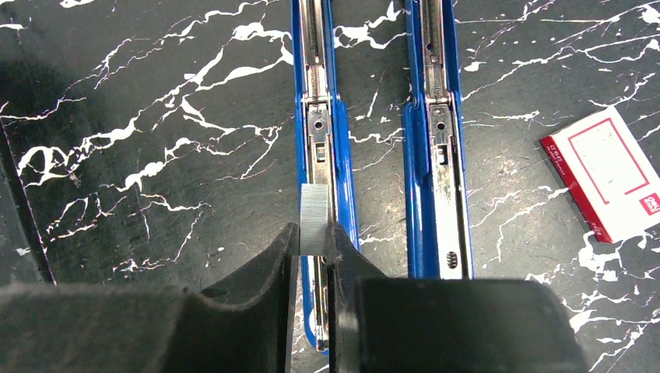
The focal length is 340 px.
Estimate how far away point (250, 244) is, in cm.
21.1
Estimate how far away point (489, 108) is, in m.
0.206
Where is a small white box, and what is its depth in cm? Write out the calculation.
Position in the image: (608, 174)
Opposite edges: (578, 121), (641, 231)
Size in pixels = sqrt((641 - 578)^2 + (231 - 121)^2) = 127 px
True size ≈ 6.8 cm
Depth = focal length * true size / size in pixels = 340 * 6.8 / 127 = 18.2 cm
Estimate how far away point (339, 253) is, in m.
0.103
